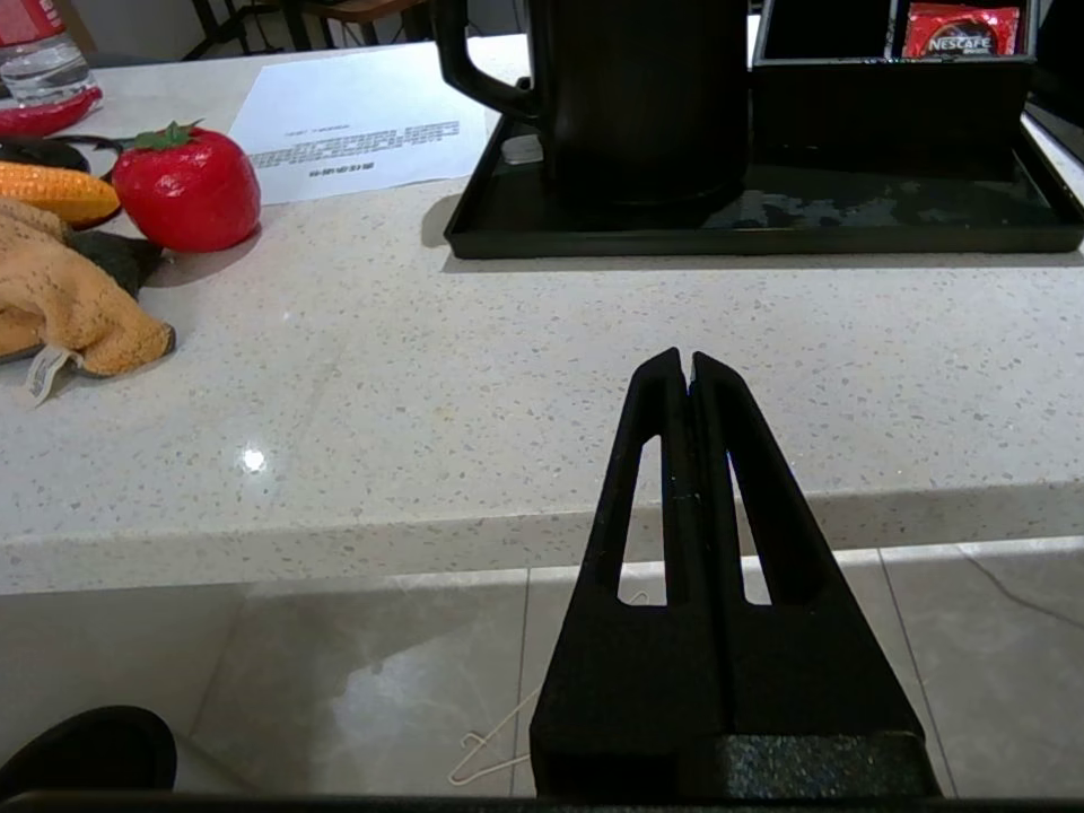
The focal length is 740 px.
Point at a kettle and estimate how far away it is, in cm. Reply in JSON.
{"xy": [635, 99], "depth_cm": 40.9}
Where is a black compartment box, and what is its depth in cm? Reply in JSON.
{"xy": [916, 114], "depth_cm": 45.3}
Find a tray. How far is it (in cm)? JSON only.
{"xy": [810, 210], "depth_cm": 43.8}
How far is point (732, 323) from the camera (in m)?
0.374
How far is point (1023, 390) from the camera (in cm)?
32.5
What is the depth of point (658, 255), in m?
0.418
